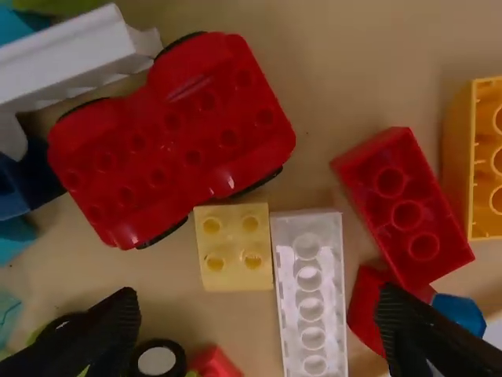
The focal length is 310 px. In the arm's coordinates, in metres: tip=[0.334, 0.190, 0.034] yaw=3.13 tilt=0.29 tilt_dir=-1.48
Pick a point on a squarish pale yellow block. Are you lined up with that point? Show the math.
Squarish pale yellow block: at (234, 247)
Spot straight below the gripper: (261, 256)
Offset right in the picture ≈ -0.011 m
Offset up in the picture ≈ 0.004 m
Picture right, in the arm's axes = (cos(yaw), sin(yaw)) = (cos(3.13), sin(3.13)) = (-1.000, 0.012)
Picture up, in the arm's axes = (-sin(yaw), cos(yaw)) = (-0.012, -1.000)
Move = offset right · picture right + offset up · picture up = -0.011 · (-1.000, 0.012) + 0.004 · (-0.012, -1.000) = (0.011, -0.004) m
New position = tip + move = (0.334, 0.190) + (0.011, -0.004) = (0.345, 0.186) m
Distance to move = √(0.011² + (-0.004)²) = 0.012 m
Lined up (within 0.02 m)? 0.012 < 0.02, so yes
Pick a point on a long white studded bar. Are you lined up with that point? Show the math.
Long white studded bar: at (310, 290)
Spot straight below the gripper: (261, 256)
Offset right in the picture ≈ 0.023 m
Offset up in the picture ≈ -0.019 m
Picture right, in the arm's axes = (cos(yaw), sin(yaw)) = (cos(3.13), sin(3.13)) = (-1.000, 0.012)
Picture up, in the arm's axes = (-sin(yaw), cos(yaw)) = (-0.012, -1.000)
Move = offset right · picture right + offset up · picture up = 0.023 · (-1.000, 0.012) + (-0.019) · (-0.012, -1.000) = (-0.023, 0.019) m
New position = tip + move = (0.334, 0.190) + (-0.023, 0.019) = (0.311, 0.209) m
Distance to move = √((-0.023)² + 0.019²) = 0.030 m
Lined up (within 0.02 m)? 0.030 ≥ 0.02, so no
